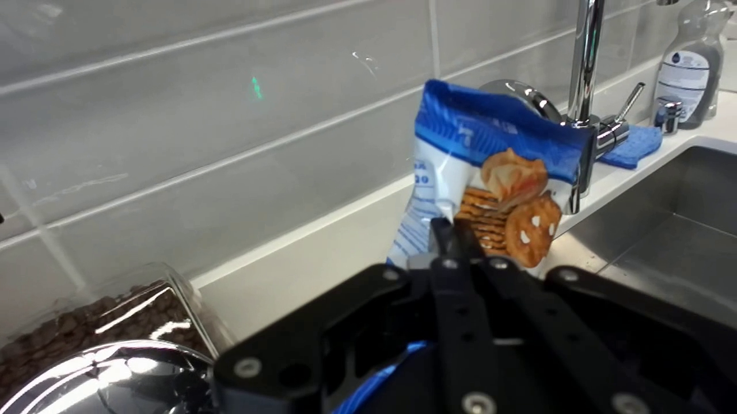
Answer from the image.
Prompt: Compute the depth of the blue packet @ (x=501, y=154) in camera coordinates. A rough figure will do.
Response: Around 16 cm

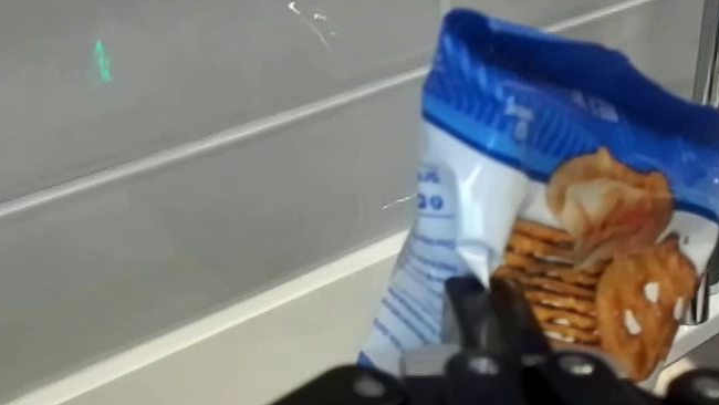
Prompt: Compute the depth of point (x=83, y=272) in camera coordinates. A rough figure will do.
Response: Around 42 cm

